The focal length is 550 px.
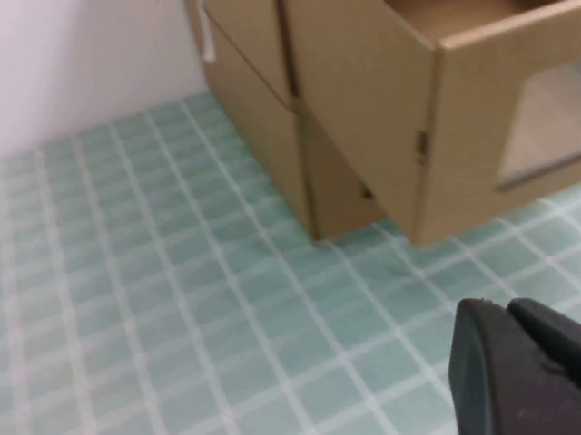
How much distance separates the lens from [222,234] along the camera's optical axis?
55.2cm

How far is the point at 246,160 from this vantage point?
64.1 centimetres

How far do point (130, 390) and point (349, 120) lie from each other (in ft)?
0.90

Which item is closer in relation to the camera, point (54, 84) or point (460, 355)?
point (460, 355)

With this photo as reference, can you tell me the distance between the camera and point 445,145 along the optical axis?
0.25 m

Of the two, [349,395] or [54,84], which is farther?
[54,84]

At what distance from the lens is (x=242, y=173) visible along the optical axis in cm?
62.4

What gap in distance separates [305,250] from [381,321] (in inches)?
4.26

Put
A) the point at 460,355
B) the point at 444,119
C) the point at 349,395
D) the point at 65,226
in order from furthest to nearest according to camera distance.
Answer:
1. the point at 65,226
2. the point at 349,395
3. the point at 444,119
4. the point at 460,355

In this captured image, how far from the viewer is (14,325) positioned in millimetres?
511

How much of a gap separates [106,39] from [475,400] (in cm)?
67.3

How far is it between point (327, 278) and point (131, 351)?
0.18 m

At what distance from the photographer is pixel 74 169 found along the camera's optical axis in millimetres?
693

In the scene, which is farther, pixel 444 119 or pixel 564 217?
pixel 564 217

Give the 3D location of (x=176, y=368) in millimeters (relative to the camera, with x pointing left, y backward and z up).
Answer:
(87, -442, -115)

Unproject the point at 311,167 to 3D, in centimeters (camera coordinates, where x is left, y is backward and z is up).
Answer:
(-2.2, -43.8, 4.6)

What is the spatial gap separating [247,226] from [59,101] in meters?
0.32

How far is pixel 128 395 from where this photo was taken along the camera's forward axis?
43.3cm

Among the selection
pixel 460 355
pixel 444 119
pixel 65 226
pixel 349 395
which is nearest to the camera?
pixel 460 355

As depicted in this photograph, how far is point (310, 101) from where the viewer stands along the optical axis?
0.37 meters

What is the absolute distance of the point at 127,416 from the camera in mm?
419

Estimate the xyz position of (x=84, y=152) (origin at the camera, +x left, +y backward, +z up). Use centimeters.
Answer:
(25.8, -71.6, 9.4)

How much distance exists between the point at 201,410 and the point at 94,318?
15.0cm
